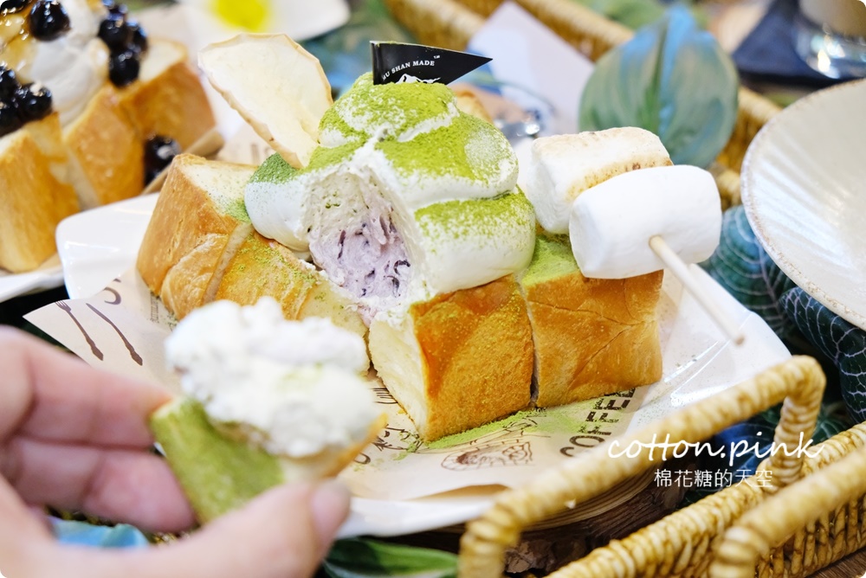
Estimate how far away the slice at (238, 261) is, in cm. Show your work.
Edges: (176, 157), (364, 337)
True size ≈ 8.3 cm
Size in the image = sqrt((364 - 176)^2 + (337 - 157)^2) = 260 px
Focal length ≈ 1470 px
Distance = focal length * true size / size in the image = 1470 * 8.3 / 260 = 46.9 cm
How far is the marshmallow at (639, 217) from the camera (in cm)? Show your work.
Edges: (568, 236), (721, 202)
True size ≈ 4.3 cm
Size in the image = sqrt((721 - 568)^2 + (236 - 202)^2) = 157 px
Distance = focal length * true size / size in the image = 1470 * 4.3 / 157 = 40.3 cm
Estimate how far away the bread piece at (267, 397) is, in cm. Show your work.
Edges: (151, 430), (366, 351)
True size ≈ 5.2 cm
Size in the image = sqrt((366 - 151)^2 + (430 - 351)^2) = 229 px
Distance = focal length * true size / size in the image = 1470 * 5.2 / 229 = 33.4 cm
